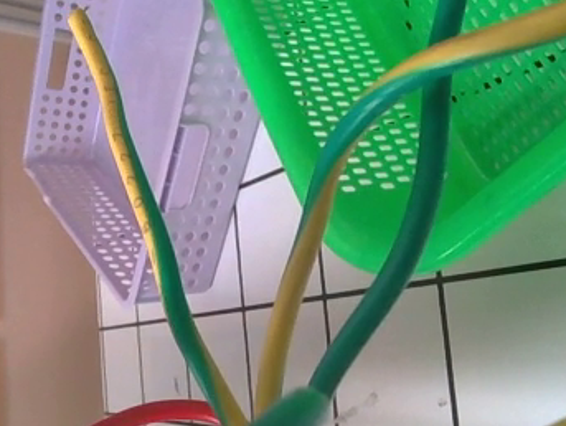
Operator: Give me the direct distance from the surface at (150, 279) to the surface at (28, 312).
Robot: 36.2 cm
Operator: So is the surface at (533, 340) further from the camera than 24 cm, would you say? (yes/no)
Robot: yes
Operator: For this image, is the surface at (150, 279) less than 20 cm away from the camera? (yes/no)
Robot: no
Operator: distance camera the surface at (35, 194)
Robot: 83.1 cm
Operator: How far from the surface at (533, 340) is the surface at (215, 195)?
Robot: 27.6 cm
